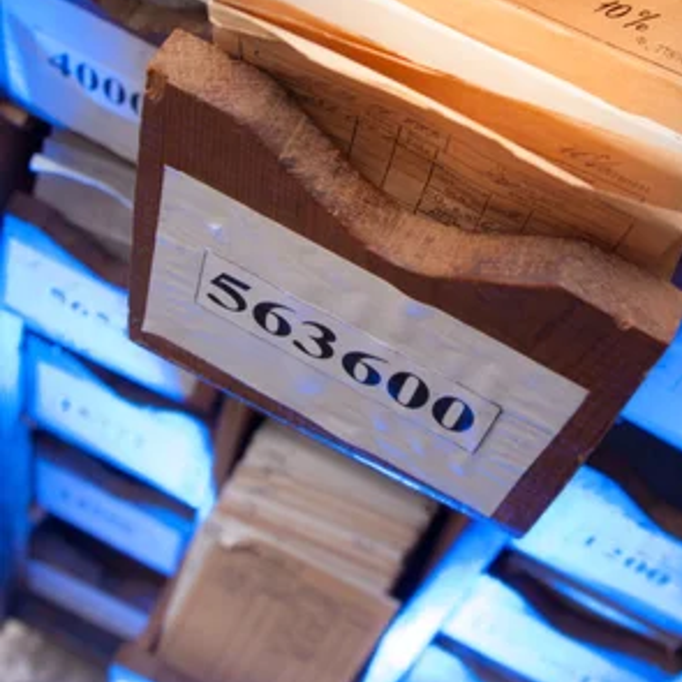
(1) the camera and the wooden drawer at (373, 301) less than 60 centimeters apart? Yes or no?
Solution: Yes.
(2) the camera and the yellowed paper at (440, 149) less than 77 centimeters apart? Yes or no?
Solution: Yes.
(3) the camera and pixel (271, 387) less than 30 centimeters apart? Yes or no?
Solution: No.
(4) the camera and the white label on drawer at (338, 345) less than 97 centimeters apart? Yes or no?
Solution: Yes.
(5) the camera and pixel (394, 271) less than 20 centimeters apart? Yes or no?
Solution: No.
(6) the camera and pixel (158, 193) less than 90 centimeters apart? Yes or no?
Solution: Yes.
